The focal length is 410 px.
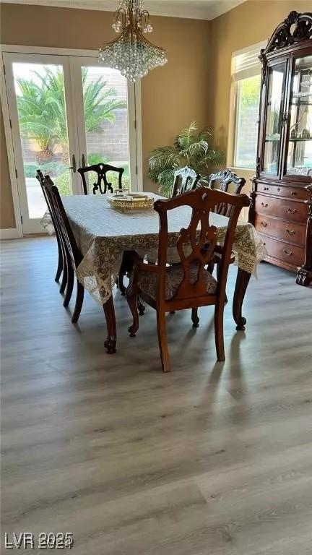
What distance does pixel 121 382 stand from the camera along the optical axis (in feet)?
7.19

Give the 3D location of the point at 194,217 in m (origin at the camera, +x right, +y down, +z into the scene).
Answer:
(0.19, -0.30, 2.02)

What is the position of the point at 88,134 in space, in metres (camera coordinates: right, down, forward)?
(-0.91, -1.93, 5.48)

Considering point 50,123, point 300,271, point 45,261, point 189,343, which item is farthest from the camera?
point 50,123

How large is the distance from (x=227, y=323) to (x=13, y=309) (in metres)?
1.66

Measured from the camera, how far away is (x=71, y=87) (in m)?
5.27

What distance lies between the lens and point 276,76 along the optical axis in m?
3.95

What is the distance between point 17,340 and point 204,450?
5.02 ft

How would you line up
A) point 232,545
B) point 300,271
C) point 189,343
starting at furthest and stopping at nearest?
point 300,271, point 189,343, point 232,545

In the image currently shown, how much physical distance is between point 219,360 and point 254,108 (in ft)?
12.1

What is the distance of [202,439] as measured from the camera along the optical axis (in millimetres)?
1765

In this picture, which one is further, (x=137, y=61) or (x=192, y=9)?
(x=192, y=9)

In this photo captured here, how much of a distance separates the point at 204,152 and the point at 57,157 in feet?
6.47

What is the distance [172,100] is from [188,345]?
429cm

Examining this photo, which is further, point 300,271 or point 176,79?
point 176,79

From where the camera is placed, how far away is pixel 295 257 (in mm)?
3809

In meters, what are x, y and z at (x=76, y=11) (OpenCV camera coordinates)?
(-1.00, -3.32, 5.07)

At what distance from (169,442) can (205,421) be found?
220 mm

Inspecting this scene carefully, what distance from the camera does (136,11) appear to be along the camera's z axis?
2998 millimetres

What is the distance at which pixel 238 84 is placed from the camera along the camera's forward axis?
5.17 metres

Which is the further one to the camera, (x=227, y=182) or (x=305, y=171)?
(x=305, y=171)

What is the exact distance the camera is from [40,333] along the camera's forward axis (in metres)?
2.79

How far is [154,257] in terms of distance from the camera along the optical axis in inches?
113
